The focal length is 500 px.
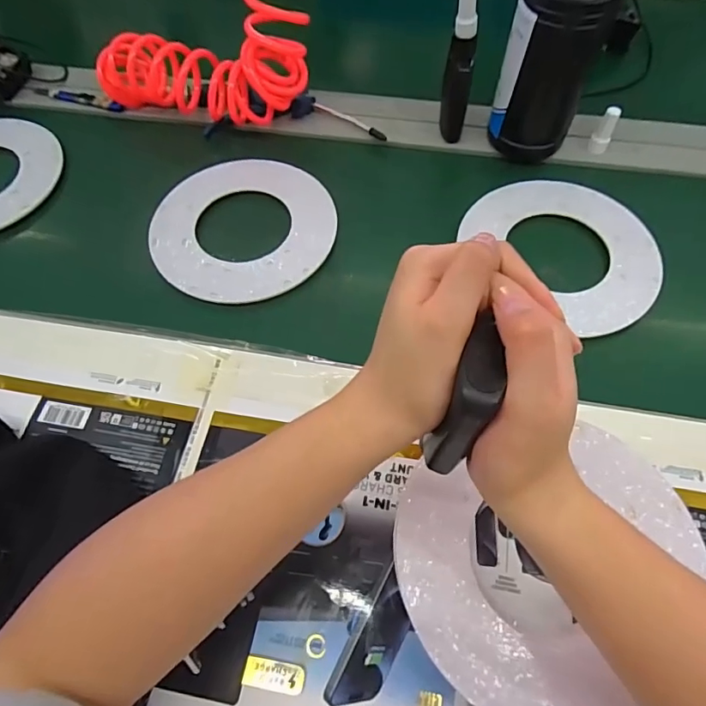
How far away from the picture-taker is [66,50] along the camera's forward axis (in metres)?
1.208

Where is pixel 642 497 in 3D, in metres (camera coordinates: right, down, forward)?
(0.196, 0.098, 0.341)

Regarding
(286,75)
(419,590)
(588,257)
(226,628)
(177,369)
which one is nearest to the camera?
(419,590)

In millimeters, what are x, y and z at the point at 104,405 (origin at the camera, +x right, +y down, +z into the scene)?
(-219, 46, 437)

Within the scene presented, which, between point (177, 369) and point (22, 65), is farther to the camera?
point (22, 65)

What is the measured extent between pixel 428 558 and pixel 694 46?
0.810m

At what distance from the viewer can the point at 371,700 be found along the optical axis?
0.332 m

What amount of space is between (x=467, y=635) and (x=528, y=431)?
0.173m

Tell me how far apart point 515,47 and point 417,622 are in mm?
503

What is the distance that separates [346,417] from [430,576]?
0.496ft

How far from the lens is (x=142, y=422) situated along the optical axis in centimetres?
42.8

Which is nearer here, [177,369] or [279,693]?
[279,693]

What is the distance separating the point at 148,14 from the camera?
1180 mm

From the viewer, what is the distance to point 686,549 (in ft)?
1.065

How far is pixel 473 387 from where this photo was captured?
210 millimetres

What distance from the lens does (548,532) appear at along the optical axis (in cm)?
22.7

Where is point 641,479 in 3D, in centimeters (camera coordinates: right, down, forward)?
(19.7, 8.7, 34.5)

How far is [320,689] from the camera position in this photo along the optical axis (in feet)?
1.104

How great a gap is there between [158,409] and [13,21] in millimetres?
1099

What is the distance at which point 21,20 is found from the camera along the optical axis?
1044mm

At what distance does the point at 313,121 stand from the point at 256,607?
0.521 metres

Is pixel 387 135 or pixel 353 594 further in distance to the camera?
pixel 387 135

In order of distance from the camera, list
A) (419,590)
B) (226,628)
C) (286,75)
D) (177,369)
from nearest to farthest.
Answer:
1. (419,590)
2. (226,628)
3. (177,369)
4. (286,75)
